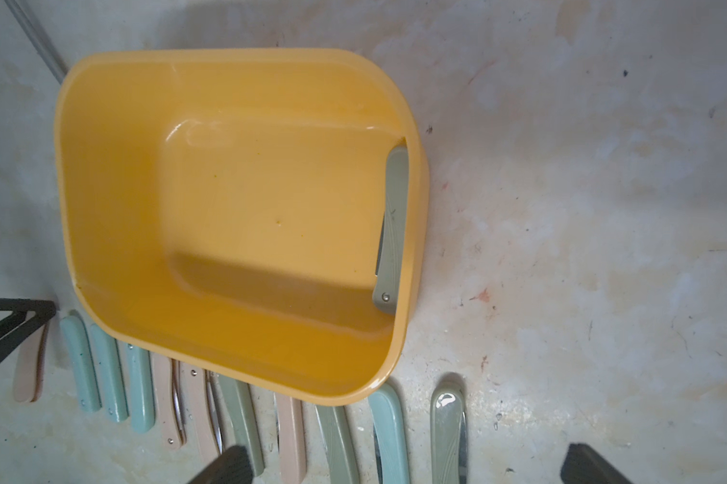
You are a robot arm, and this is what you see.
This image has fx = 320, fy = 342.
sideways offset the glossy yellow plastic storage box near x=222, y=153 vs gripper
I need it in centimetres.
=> That's 14.3cm left.
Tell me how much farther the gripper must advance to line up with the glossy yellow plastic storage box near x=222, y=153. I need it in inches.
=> 7.4in or so.
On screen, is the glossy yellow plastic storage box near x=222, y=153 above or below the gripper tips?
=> In the picture, the glossy yellow plastic storage box near x=222, y=153 is above the gripper tips.
